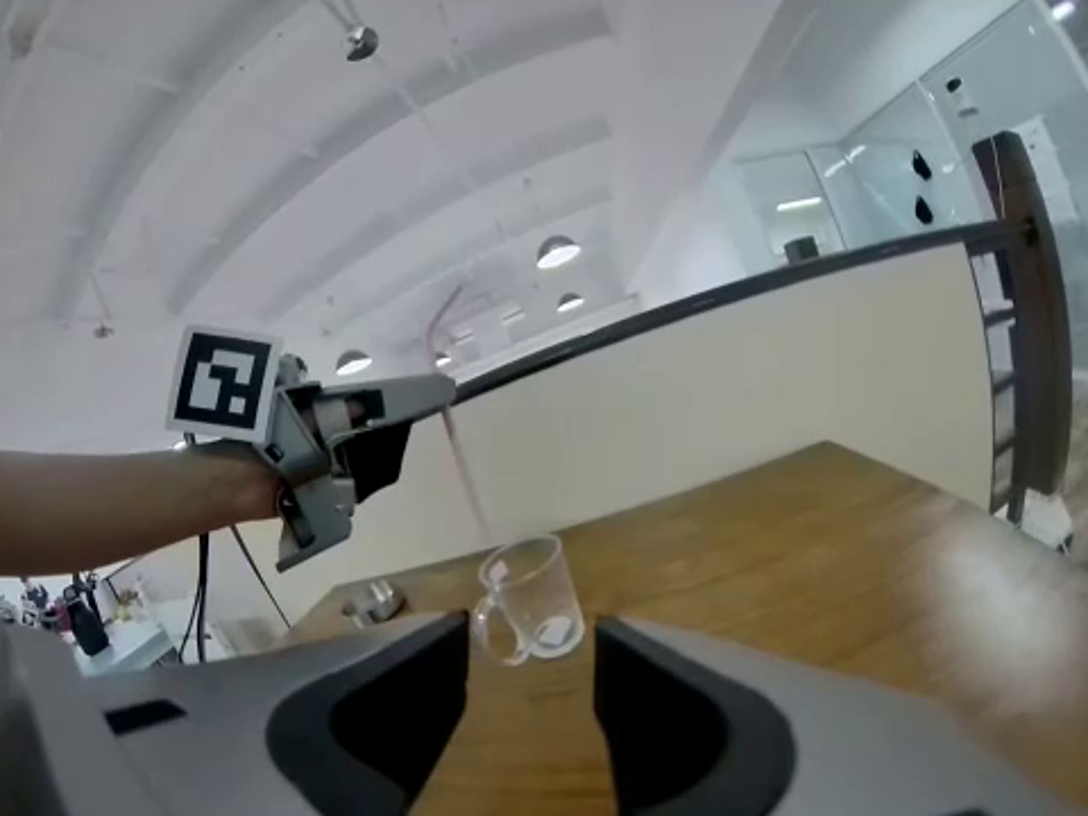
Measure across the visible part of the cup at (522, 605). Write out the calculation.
Real span ≈ 11.6 cm
Opposite edges: (505, 544), (537, 657)
Span in the image = sqrt((537 - 505)^2 + (657 - 544)^2) = 117 px
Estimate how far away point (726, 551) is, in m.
0.338
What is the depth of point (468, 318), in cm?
545.2
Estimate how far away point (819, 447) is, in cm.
44.4
